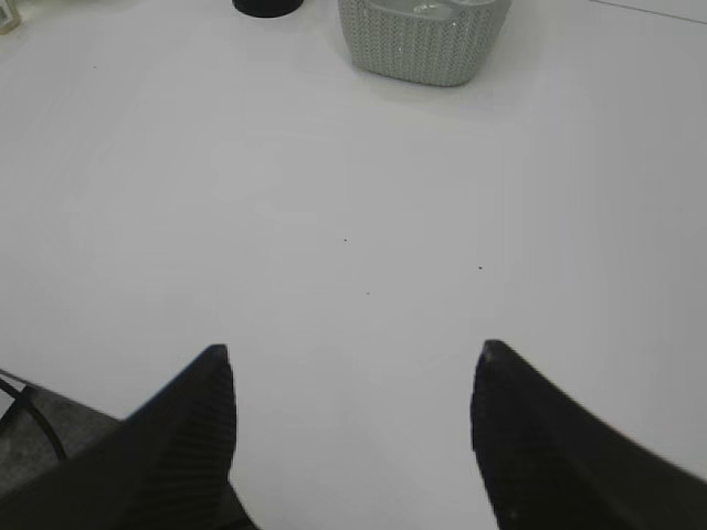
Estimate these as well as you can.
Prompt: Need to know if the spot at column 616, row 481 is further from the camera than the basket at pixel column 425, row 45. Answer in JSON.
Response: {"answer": false}

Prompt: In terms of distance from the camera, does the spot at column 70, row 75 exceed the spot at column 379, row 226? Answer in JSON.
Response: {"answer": true}

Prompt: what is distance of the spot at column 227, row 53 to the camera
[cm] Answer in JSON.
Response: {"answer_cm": 54.1}

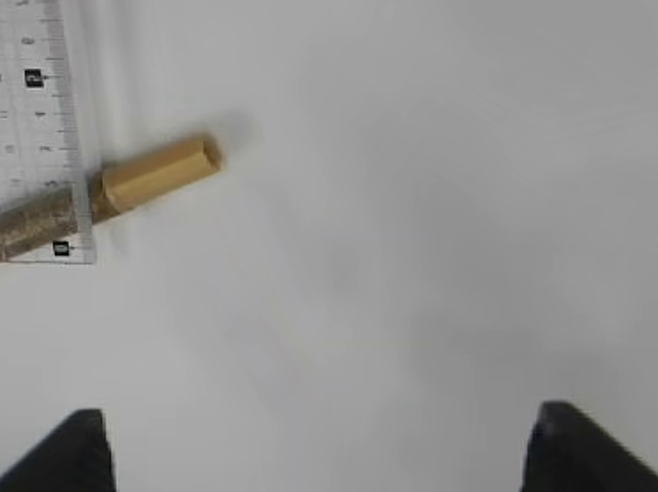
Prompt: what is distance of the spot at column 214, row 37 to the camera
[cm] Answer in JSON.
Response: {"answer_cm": 24.5}

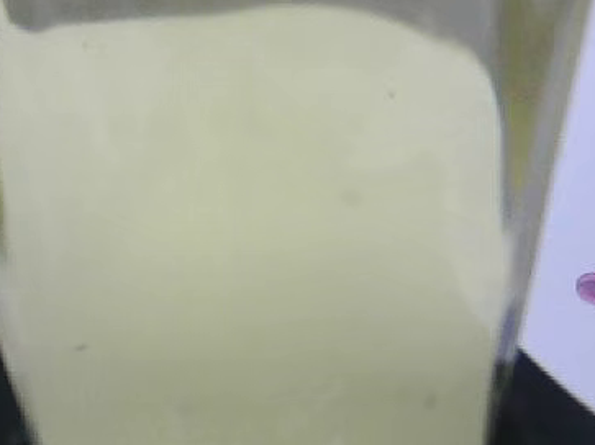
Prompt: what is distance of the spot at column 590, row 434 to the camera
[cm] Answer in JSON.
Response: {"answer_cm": 8.4}

